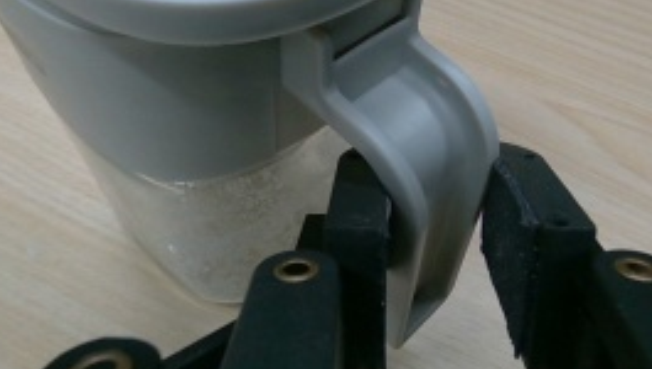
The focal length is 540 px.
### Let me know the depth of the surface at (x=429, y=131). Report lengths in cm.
9 cm.

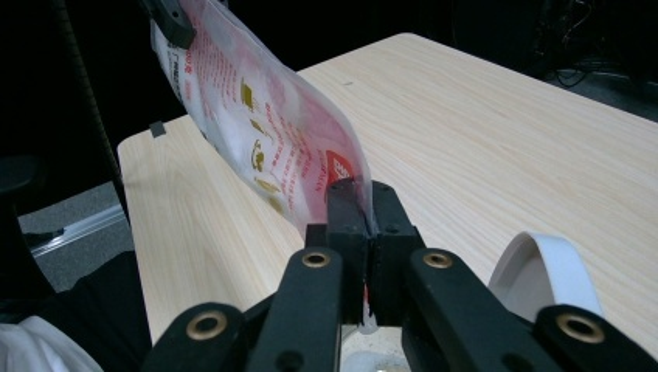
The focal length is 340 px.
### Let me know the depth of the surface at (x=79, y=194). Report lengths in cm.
136 cm.

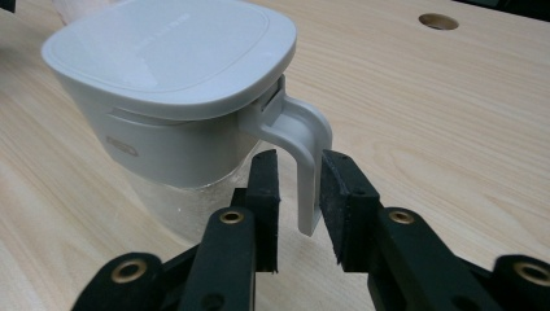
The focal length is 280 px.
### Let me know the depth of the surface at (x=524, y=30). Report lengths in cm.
35 cm.

